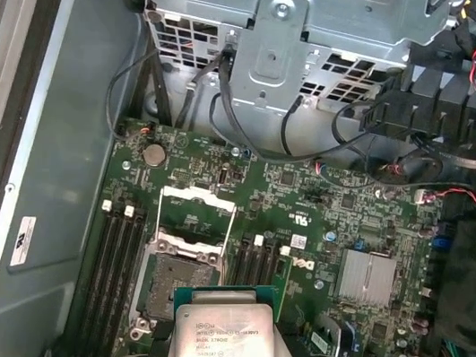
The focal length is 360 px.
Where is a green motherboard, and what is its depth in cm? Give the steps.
Position in the image: (341, 252)
Edges: (89, 237), (420, 306)
Apparent span = sqrt((420 - 89)^2 + (306 - 237)^2) = 338 px
True span ≈ 30.3 cm
Depth = focal length * true span / apparent span = 360 * 30.3 / 338 = 32.3 cm
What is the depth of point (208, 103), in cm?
34.6
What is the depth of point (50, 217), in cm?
24.4
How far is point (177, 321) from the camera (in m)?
0.15
